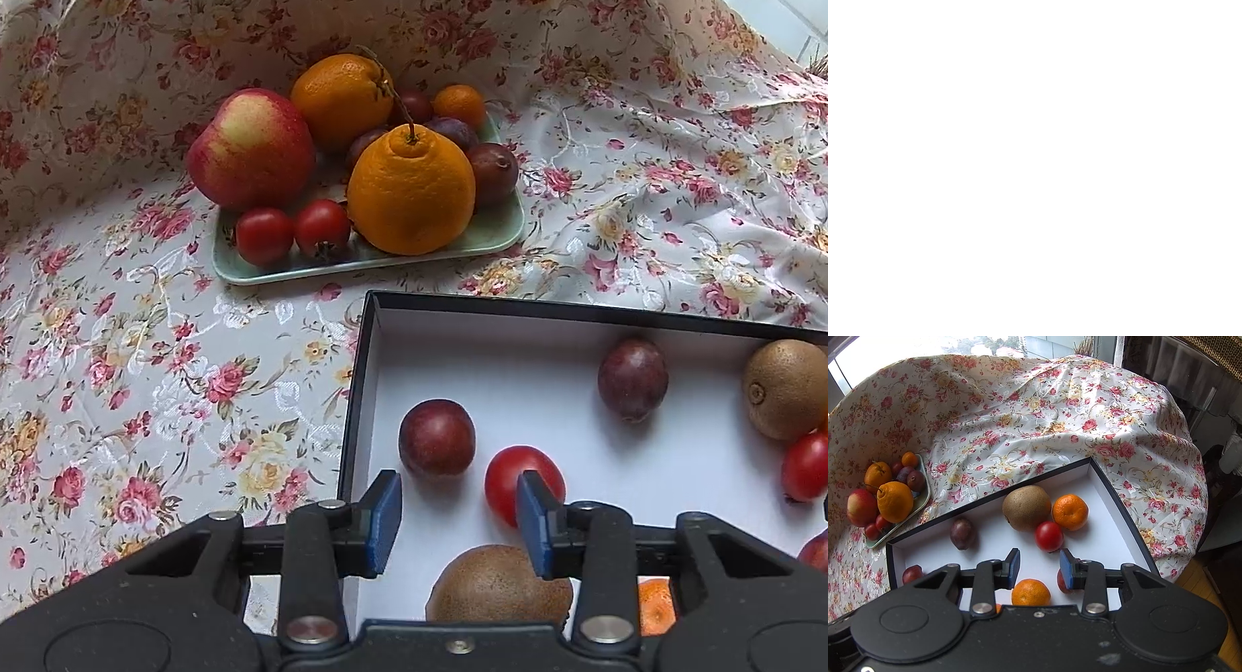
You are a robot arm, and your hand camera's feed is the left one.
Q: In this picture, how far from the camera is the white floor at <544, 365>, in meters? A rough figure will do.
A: 0.24
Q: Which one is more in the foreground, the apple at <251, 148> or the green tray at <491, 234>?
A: apple
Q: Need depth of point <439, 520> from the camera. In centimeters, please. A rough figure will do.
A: 21
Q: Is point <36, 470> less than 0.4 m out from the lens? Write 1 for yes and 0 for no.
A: 1
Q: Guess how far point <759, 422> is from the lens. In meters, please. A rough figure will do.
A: 0.21
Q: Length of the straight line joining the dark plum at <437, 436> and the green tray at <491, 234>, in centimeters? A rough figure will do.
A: 14
